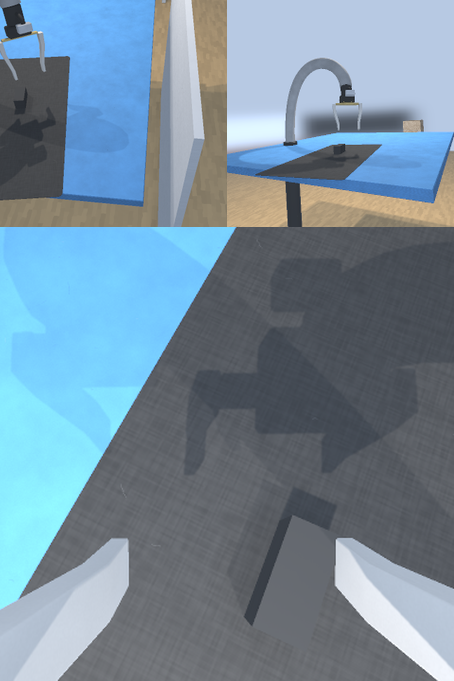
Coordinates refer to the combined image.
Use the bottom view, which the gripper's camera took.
How do I reposition the tool tip sideways and up or down so it's aimed at the block? A rough figure will do. Tell me briefly. Answer: I'd say 4 cm to the right and 3 cm down.
Approach-axis distance from fingertips to the block, please. A rough figure will do. Tell me briefly. Answer: The block is 6 cm ahead.
